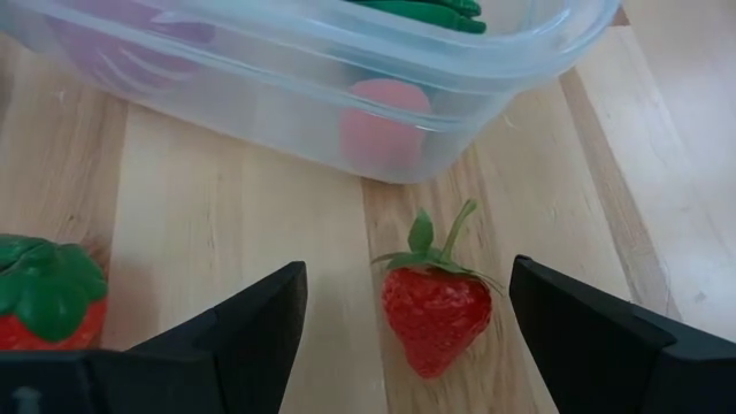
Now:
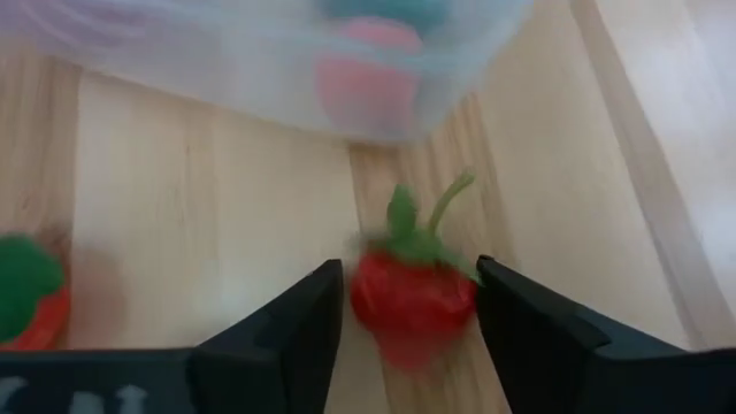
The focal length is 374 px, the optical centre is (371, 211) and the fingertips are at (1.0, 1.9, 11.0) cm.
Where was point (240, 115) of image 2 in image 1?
[269, 151]
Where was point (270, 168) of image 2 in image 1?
[292, 198]
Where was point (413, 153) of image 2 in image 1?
[418, 193]
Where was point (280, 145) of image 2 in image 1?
[302, 179]
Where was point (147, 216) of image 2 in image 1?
[181, 233]
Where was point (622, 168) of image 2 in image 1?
[600, 213]
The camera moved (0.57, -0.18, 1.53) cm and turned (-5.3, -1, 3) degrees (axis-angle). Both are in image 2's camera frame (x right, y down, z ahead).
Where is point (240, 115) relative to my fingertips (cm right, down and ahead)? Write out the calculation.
Same point in image 1: (269, 151)
Lens distortion: small
Corrected for the turn = (269, 151) rotated by (5.3, 1, -3) degrees = (270, 121)
Shift in x = 270 − 240 = 30 px
Pixels from centre = 270 − 371 = -101 px
Depth = (focal length × move right − pixels from centre × move ahead) ÷ shift = (374 × 0.57 − (-101) × 1.53) ÷ 30 = (213.18 − (-154.53)) ÷ 30 = 367.71 ÷ 30 = 12.3 cm
Right of the camera = (x − centre x) × depth ÷ focal length = (240 − 371) × 12.3 ÷ 374 = -4.3 cm
Down from the camera = (y − centre y) × depth ÷ focal length = (115 − 211) × 12.3 ÷ 374 = -3.2 cm
Offset = (right, down, depth) − fingertips = (-4.3, -3.2, 12.3) − (1.0, 1.9, 11.0) = (-5.3, -5.1, 1.3) cm
Between the fingers? no
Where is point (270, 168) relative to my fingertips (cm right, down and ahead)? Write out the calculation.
Same point in image 1: (292, 198)
Lens distortion: small
Corrected for the turn = (292, 198) rotated by (5.3, 1, -3) degrees = (297, 167)
Shift in x = 297 − 270 = 27 px
Pixels from centre = 297 − 371 = -74 px
Depth = (focal length × move right − pixels from centre × move ahead) ÷ shift = (374 × 0.57 − (-74) × 1.53) ÷ 27 = (213.18 − (-113.22)) ÷ 27 = 326.4 ÷ 27 = 12.1 cm
Right of the camera = (x − centre x) × depth ÷ focal length = (270 − 371) × 12.1 ÷ 374 = -3.3 cm
Down from the camera = (y − centre y) × depth ÷ focal length = (168 − 211) × 12.1 ÷ 374 = -1.4 cm
Offset = (right, down, depth) − fingertips = (-3.3, -1.4, 12.1) − (1.0, 1.9, 11.0) = (-4.3, -3.3, 1.1) cm
Between the fingers? no
